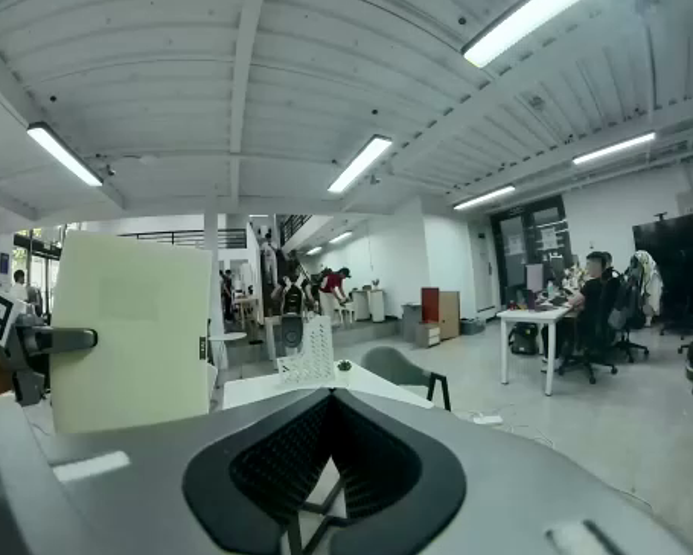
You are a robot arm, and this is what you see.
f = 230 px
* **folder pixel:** <127, 330>
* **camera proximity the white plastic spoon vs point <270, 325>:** no white plastic spoon in this image
